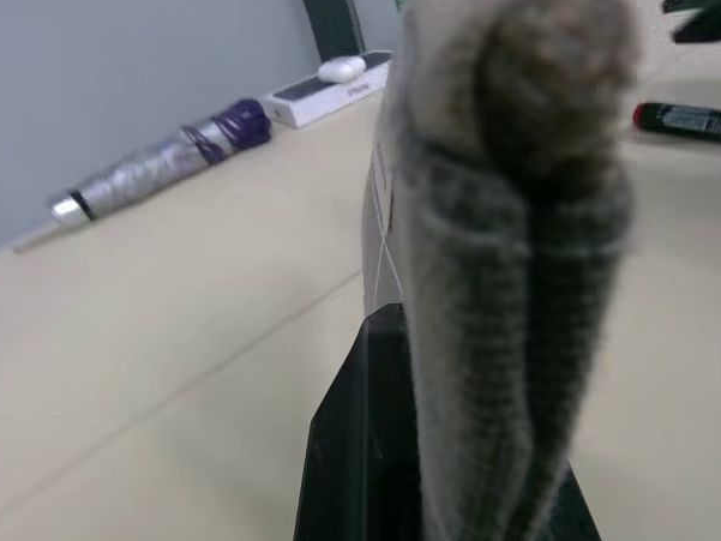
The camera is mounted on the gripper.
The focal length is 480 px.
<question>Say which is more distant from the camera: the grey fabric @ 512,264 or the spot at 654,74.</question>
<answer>The spot at 654,74.</answer>
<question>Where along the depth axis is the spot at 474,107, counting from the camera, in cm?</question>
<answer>5.3 cm.</answer>
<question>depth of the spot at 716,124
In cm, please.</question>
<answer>27.5 cm.</answer>
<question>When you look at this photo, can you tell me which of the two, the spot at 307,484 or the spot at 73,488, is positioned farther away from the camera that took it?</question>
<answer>The spot at 73,488.</answer>
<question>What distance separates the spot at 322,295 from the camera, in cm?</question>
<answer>26.3 cm.</answer>
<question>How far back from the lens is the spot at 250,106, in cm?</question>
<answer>51.5 cm.</answer>
